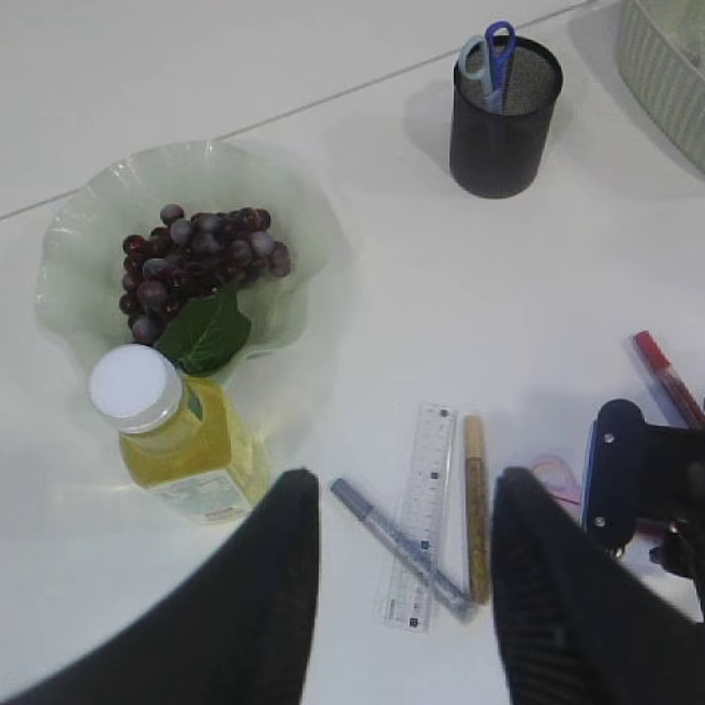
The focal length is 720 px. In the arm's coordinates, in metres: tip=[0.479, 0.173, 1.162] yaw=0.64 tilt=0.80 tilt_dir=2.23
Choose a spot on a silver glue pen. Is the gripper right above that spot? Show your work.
Silver glue pen: pixel (391, 530)
Where the gripper would land: (410, 628)
Error right in the picture ≈ -0.012 m
Error up in the picture ≈ 0.063 m
Picture right, in the arm's axes = (cos(yaw), sin(yaw)) = (cos(0.64), sin(0.64)) = (0.802, 0.597)
Picture up, in the arm's axes = (-sin(yaw), cos(yaw)) = (-0.597, 0.802)
Move = error right * picture right + error up * picture up = -0.012 * (0.802, 0.597) + 0.063 * (-0.597, 0.802) = (-0.047, 0.043) m
New position = tip + move = (0.479, 0.173) + (-0.047, 0.043) = (0.432, 0.216) m
Length of the move = sqrt((-0.047)^2 + 0.043^2) = 0.064 m
Lined up (within 0.02 m)? 0.064 >= 0.02, so no
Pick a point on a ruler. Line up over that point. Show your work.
Ruler: pixel (420, 514)
Where the gripper would land: (410, 628)
Error right in the picture ≈ 0.008 m
Error up in the picture ≈ 0.074 m
Picture right, in the arm's axes = (cos(yaw), sin(yaw)) = (cos(0.64), sin(0.64)) = (0.802, 0.597)
Picture up, in the arm's axes = (-sin(yaw), cos(yaw)) = (-0.597, 0.802)
Move = error right * picture right + error up * picture up = 0.008 * (0.802, 0.597) + 0.074 * (-0.597, 0.802) = (-0.038, 0.064) m
New position = tip + move = (0.479, 0.173) + (-0.038, 0.064) = (0.441, 0.237) m
Length of the move = sqrt((-0.038)^2 + 0.064^2) = 0.074 m
Lined up before moving (within 0.02 m)? 0.074 >= 0.02, so no
